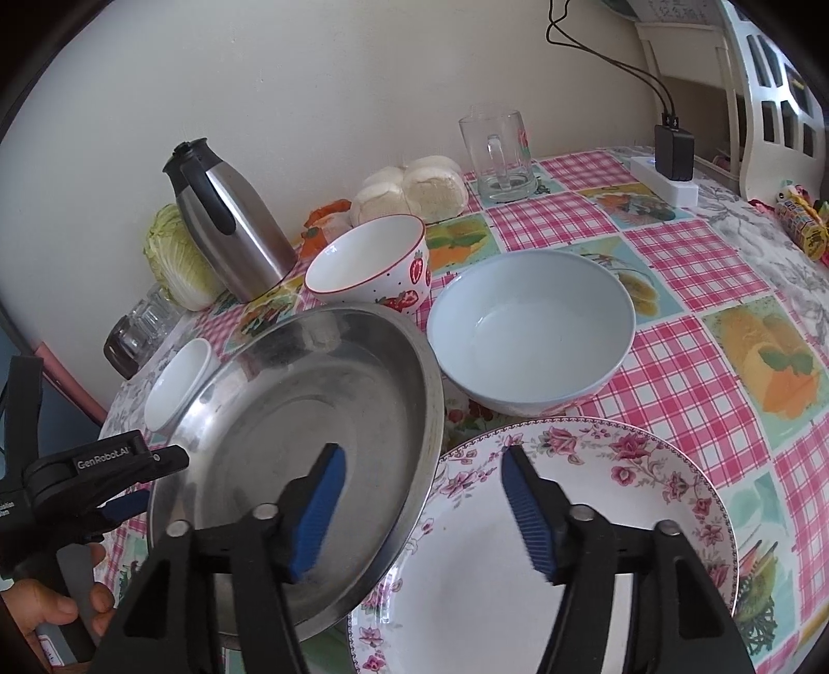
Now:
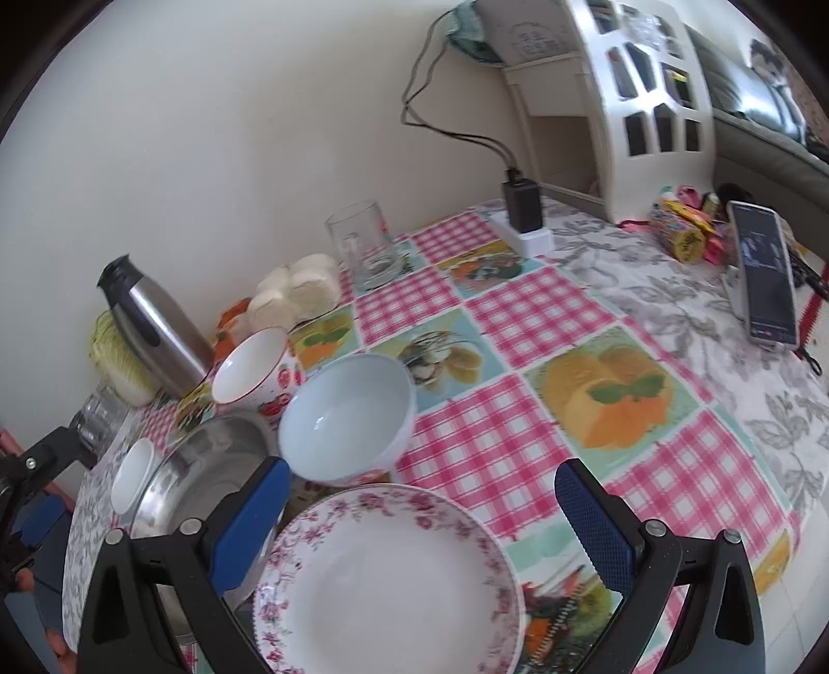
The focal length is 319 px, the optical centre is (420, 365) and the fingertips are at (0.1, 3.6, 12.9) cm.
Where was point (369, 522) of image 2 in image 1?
[547, 471]
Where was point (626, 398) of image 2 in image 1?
[788, 369]
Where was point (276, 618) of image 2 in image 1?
[382, 606]
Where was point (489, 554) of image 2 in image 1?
[706, 519]
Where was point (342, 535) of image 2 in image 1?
[503, 488]
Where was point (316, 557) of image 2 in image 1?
[456, 517]
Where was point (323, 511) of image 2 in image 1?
[485, 450]
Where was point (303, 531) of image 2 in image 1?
[447, 478]
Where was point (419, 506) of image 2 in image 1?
[624, 452]
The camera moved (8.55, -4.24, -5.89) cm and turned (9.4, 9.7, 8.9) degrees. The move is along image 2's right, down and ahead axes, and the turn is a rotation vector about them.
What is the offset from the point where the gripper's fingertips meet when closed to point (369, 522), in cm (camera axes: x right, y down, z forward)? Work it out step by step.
In image 1: (547, 471)
Lens distortion: too large to triangulate
Depth by eye ≈ 20.6 cm
Right of the camera ≈ -3.6 cm
Down from the camera ≈ 11.2 cm
From the fingertips = (right, down, depth) - fingertips = (-3.6, 11.2, 20.6) - (0.1, 3.6, 12.9) = (-3.7, 7.6, 7.7) cm
If I closed now, would that point be between the fingertips? no
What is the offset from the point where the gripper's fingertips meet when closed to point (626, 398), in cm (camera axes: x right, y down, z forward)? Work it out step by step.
In image 1: (788, 369)
Lens distortion: too large to triangulate
Depth by eye ≈ 21.2 cm
Right of the camera ≈ 16.2 cm
Down from the camera ≈ 2.6 cm
From the fingertips = (right, down, depth) - fingertips = (16.2, 2.6, 21.2) - (0.1, 3.6, 12.9) = (16.1, -1.0, 8.3) cm
If I closed now, would that point be between the fingertips? no
